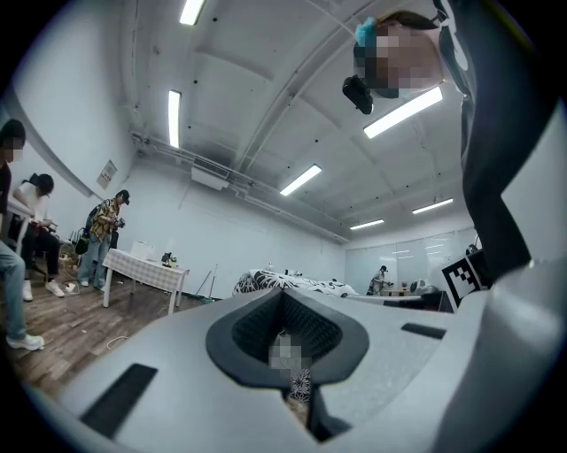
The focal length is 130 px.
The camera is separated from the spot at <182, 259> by 276 centimetres.
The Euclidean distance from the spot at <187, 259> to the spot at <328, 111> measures 440 centimetres.
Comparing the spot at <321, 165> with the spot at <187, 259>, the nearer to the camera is the spot at <187, 259>.
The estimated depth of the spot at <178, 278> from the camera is 133 centimetres.
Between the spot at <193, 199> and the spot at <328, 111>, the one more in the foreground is the spot at <328, 111>.
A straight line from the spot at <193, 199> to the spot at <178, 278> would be 254 centimetres long.
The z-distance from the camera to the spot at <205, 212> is 331 centimetres.
